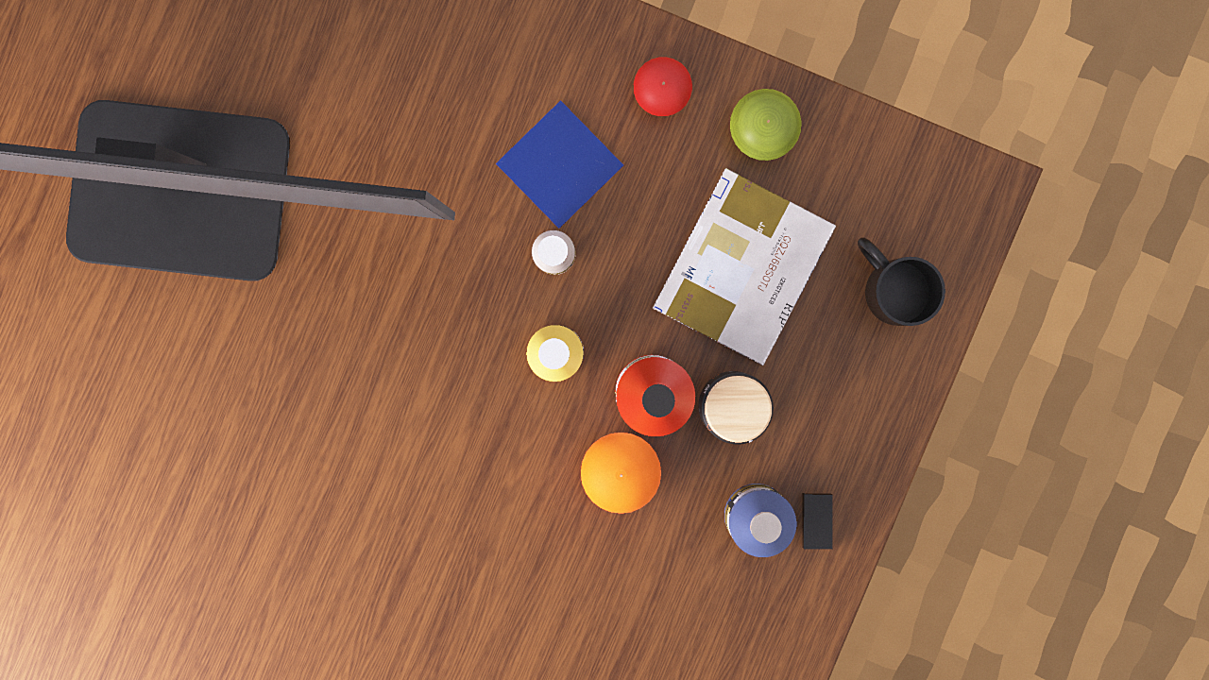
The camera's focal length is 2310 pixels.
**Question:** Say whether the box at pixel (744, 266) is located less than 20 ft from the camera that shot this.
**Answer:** Yes.

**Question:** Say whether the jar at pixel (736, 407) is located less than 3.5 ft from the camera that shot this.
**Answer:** No.

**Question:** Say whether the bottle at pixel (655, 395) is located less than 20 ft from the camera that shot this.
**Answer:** Yes.

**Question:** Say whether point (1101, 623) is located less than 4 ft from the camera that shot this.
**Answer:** No.

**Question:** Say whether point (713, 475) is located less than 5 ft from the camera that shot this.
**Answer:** No.

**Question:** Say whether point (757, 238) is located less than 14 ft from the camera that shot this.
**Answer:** Yes.

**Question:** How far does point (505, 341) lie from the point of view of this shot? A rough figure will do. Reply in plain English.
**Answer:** Roughly 8 ft from the viewpoint.

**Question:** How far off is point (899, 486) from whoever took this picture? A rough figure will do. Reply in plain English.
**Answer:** Its depth is about 8 ft.

